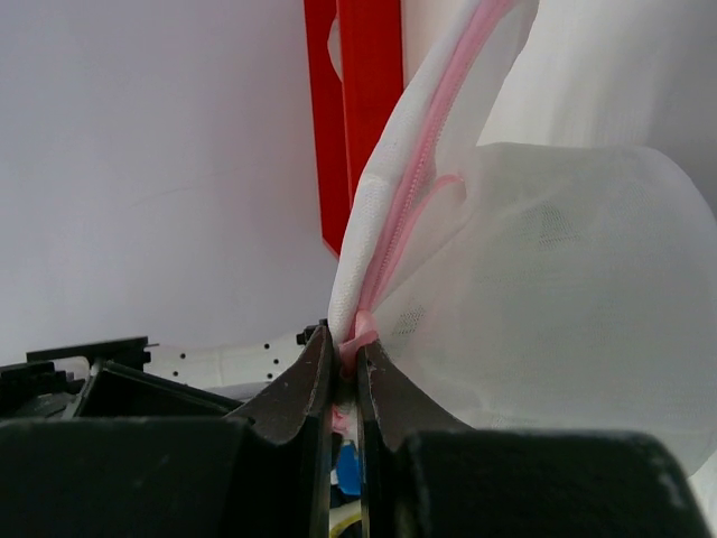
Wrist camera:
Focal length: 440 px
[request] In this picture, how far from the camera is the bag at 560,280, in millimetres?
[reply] Estimated at 204 millimetres.
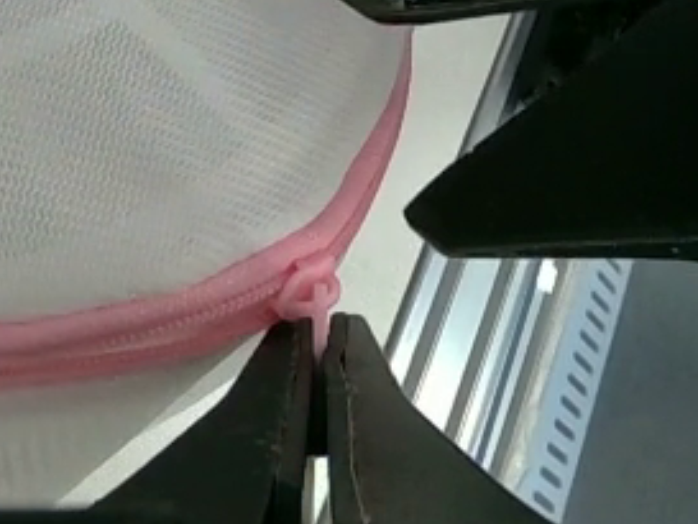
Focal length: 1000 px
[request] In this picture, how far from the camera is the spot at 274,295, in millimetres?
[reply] Estimated at 130 millimetres.
